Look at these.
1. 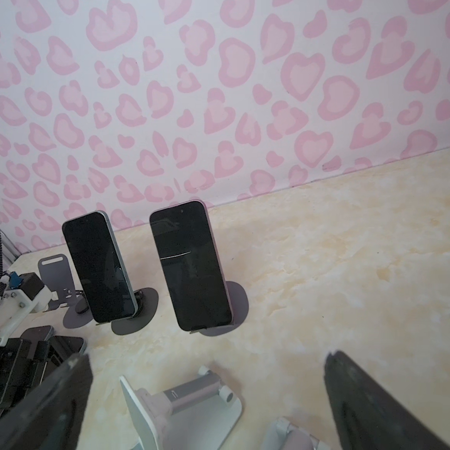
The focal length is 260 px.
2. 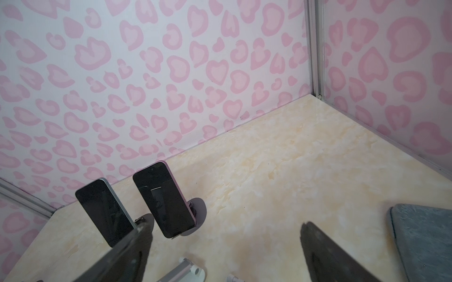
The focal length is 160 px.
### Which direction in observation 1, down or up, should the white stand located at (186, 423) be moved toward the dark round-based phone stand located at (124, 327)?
up

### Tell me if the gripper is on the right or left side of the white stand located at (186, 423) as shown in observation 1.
right

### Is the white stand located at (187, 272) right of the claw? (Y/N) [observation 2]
N

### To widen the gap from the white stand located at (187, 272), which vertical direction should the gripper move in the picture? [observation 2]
up

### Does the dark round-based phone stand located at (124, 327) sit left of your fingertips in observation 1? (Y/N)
Y

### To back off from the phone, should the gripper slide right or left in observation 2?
right

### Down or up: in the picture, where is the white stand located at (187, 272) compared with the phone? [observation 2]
down

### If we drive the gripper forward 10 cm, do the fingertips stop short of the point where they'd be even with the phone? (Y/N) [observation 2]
Y

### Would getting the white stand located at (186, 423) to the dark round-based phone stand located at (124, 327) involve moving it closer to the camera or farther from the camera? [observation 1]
farther

